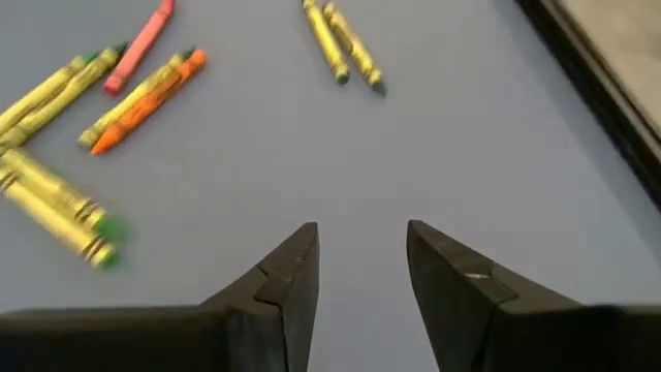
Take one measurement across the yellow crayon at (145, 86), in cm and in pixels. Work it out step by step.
Real size ≈ 8.3 cm
Opposite edges: (81, 145), (181, 53)
Size in the image = √((181 - 81)² + (145 - 53)²) = 136 px
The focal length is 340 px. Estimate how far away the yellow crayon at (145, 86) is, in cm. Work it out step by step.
Depth = focal length × real size / size in the image = 340 × 8.3 / 136 = 20.8 cm
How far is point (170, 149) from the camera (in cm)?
20.0
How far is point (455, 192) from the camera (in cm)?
21.0
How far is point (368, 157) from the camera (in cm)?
21.4
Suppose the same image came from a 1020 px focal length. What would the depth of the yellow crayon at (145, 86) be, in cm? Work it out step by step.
Depth = focal length × real size / size in the image = 1020 × 8.3 / 136 = 62.2 cm
